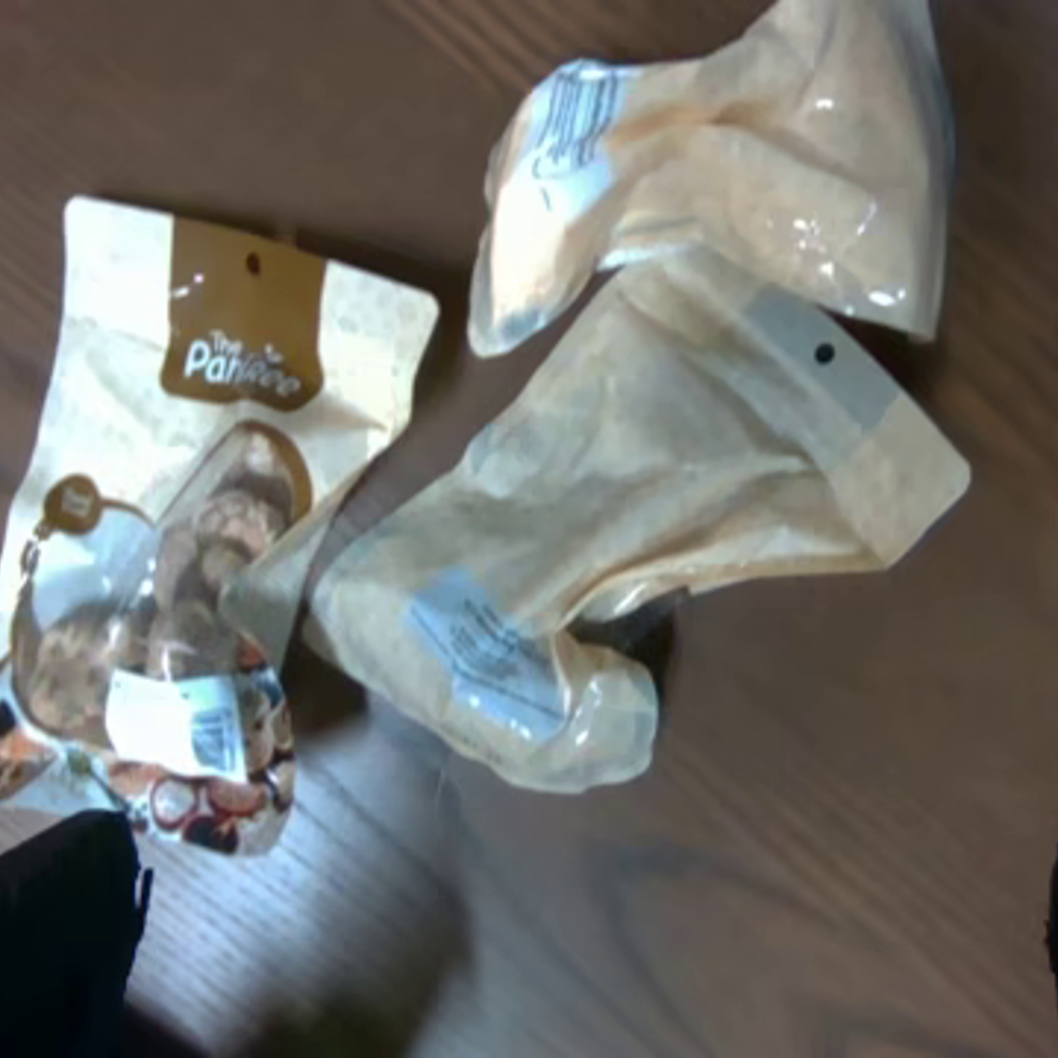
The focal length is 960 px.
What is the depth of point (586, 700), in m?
0.319
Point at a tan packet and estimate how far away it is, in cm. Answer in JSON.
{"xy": [712, 454], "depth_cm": 33.5}
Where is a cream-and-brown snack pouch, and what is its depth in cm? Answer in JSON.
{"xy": [756, 151], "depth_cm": 32.0}
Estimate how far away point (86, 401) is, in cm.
36.7
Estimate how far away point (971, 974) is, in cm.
38.1
